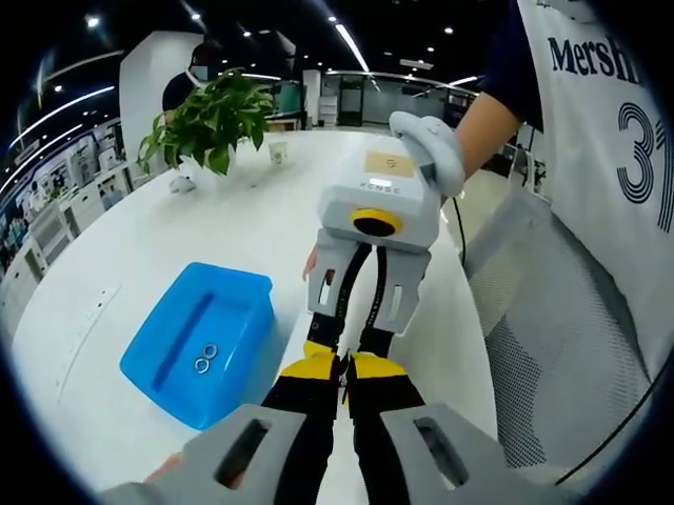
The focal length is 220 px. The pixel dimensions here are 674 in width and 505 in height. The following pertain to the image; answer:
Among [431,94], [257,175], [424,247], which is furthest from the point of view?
[431,94]

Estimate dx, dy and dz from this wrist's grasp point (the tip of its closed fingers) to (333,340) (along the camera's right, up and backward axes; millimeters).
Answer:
(-9, -3, -34)

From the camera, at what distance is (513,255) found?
24.9 cm

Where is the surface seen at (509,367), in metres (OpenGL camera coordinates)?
(0.213, -0.144, -0.192)

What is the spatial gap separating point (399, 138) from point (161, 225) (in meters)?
0.54

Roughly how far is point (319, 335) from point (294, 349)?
0.265ft

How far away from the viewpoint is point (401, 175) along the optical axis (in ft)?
0.34

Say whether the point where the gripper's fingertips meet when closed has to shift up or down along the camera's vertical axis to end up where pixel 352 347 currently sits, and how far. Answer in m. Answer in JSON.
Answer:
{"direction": "down", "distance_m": 0.040}

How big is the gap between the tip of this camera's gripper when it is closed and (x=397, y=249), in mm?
82

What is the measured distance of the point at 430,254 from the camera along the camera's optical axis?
0.15 m

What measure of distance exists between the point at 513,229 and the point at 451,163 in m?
0.25

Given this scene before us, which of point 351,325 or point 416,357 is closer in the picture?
point 416,357

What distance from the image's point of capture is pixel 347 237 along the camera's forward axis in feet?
0.52

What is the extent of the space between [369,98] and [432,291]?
6.60m

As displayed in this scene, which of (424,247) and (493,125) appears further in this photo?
(493,125)

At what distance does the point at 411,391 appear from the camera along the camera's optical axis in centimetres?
6.7

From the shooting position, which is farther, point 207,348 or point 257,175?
point 257,175

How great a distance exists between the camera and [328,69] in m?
4.73

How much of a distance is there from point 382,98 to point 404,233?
665.5cm

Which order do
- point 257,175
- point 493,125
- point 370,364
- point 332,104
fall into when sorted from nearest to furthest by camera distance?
point 370,364 < point 493,125 < point 257,175 < point 332,104

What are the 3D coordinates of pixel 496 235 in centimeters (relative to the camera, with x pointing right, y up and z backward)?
(24.3, 2.9, -28.4)

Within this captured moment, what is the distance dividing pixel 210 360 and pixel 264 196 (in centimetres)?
41.4

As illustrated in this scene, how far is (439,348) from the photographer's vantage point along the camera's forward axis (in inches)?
8.36

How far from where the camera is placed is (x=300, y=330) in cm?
23.1

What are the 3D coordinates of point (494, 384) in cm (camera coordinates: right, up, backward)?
(19.8, -16.9, -19.7)

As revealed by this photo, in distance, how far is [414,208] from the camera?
0.10 metres

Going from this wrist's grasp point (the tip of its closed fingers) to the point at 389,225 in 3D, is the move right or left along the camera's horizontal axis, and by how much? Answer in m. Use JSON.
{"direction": "right", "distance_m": 0.022}
